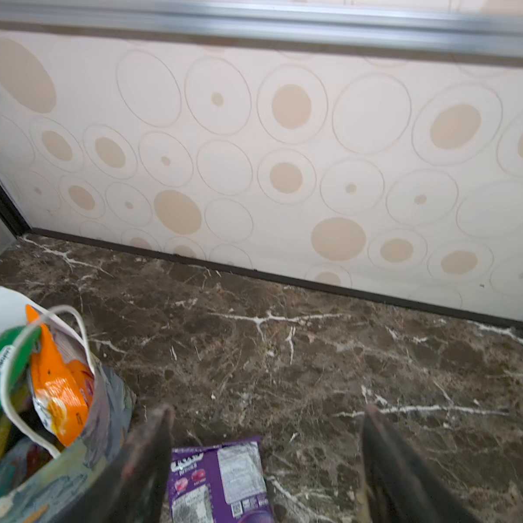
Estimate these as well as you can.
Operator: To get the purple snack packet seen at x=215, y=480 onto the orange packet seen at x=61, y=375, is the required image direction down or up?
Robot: Up
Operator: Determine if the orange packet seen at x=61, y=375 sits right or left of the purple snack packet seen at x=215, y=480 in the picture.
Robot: Left
